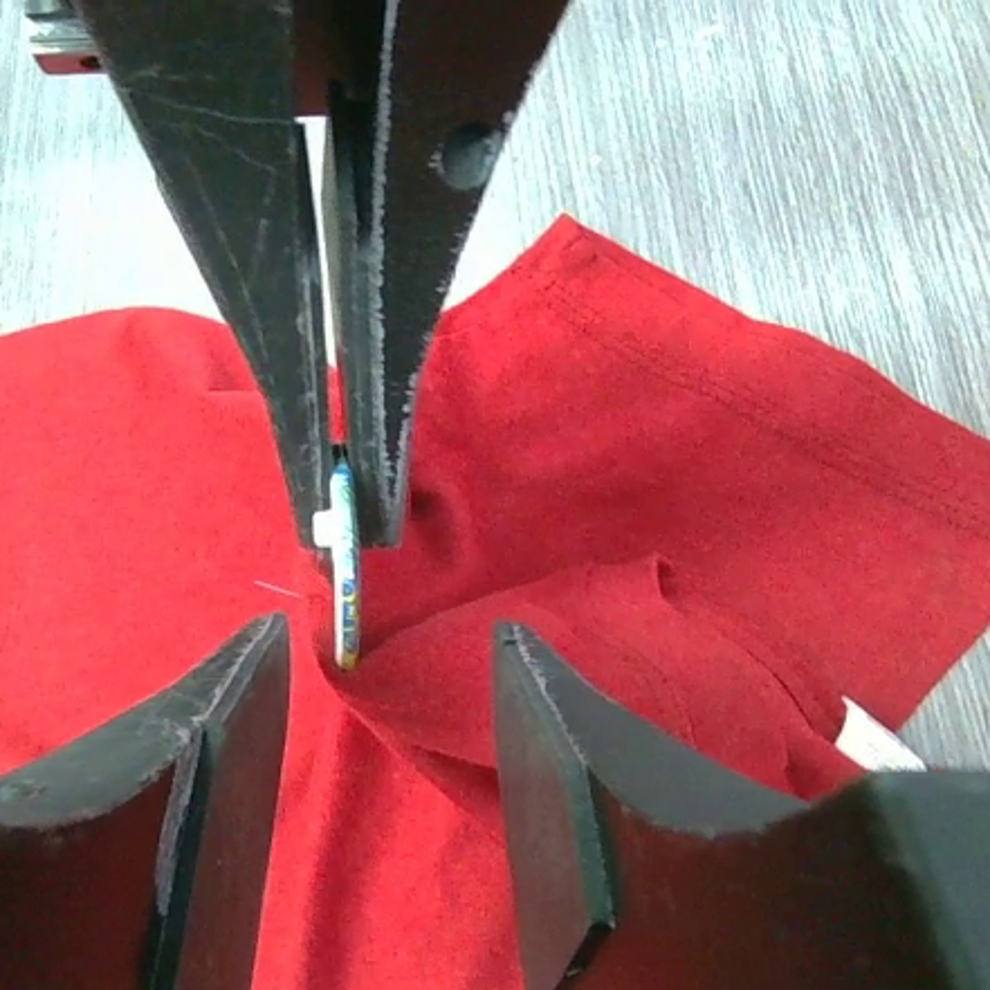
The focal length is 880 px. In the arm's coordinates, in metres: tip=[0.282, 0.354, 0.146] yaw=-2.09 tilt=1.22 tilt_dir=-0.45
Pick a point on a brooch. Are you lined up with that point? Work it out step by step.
Brooch: pixel (346, 593)
Spot straight below the gripper: (471, 733)
Offset right in the image ≈ -0.006 m
Offset up in the image ≈ 0.008 m
Image right, in the arm's axes = (cos(yaw), sin(yaw)) = (cos(-2.09), sin(-2.09)) = (-0.496, -0.868)
Image up, in the arm's axes = (-sin(yaw), cos(yaw)) = (0.868, -0.496)
Move = offset right · image right + offset up · image up = -0.006 · (-0.496, -0.868) + 0.008 · (0.868, -0.496) = (0.010, 0.001) m
Goal = tip + move = (0.282, 0.354) + (0.010, 0.001) = (0.292, 0.355) m
Length of the move = √(0.010² + 0.001²) = 0.010 m
Lined up (within 0.02 m)? 0.010 < 0.02, so yes
